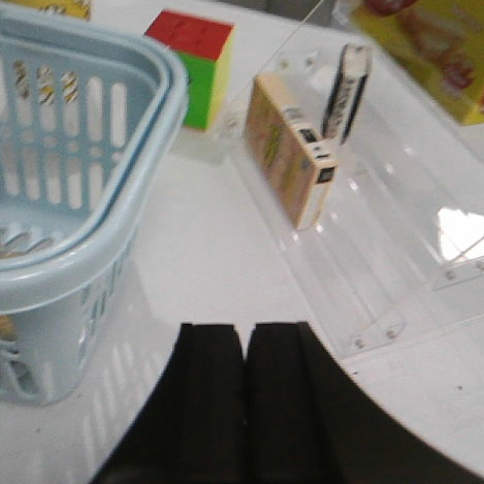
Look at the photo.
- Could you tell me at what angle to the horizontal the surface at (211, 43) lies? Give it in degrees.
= 3
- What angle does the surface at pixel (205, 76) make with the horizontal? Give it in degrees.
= 89
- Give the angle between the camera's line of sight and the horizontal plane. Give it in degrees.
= 47
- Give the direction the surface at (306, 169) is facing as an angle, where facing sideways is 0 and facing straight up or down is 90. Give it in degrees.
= 2
